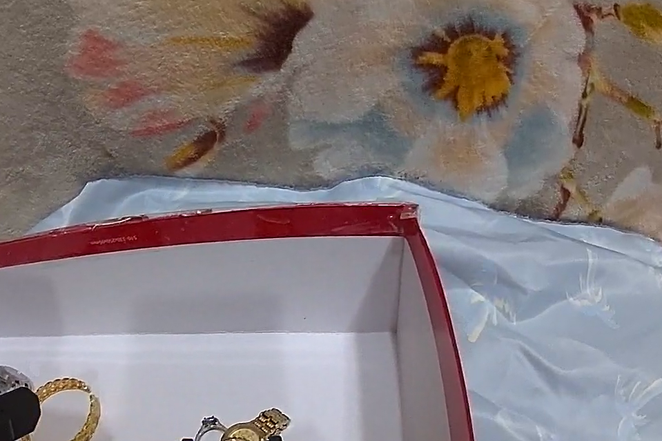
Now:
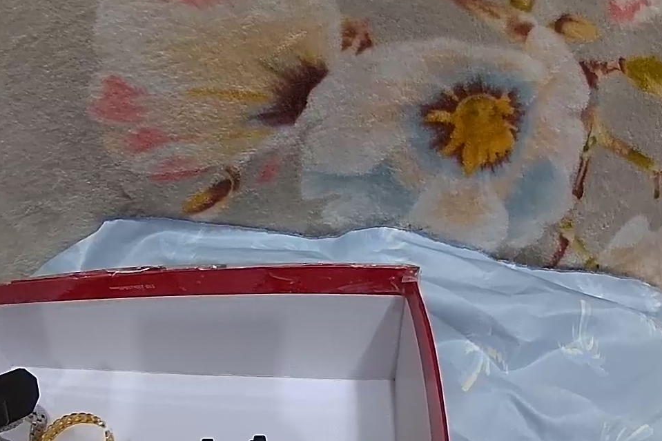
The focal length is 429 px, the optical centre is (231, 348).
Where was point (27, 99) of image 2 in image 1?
[5, 61]
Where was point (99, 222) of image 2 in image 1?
[81, 184]
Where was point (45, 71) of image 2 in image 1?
[21, 31]
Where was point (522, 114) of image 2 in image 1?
[517, 57]
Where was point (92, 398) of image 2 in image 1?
[76, 362]
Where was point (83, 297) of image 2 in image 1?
[63, 256]
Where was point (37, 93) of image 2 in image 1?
[14, 54]
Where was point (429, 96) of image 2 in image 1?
[420, 37]
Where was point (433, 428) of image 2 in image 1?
[443, 370]
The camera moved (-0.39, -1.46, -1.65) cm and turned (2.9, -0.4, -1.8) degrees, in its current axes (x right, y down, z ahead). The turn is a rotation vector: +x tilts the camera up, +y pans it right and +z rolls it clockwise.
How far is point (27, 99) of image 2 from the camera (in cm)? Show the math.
In image 1: (5, 61)
Lens distortion: too large to triangulate
Depth by eye ≈ 25.1 cm
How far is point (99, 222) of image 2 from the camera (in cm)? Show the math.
In image 1: (81, 184)
Lens distortion: too large to triangulate
Depth by eye ≈ 35.0 cm
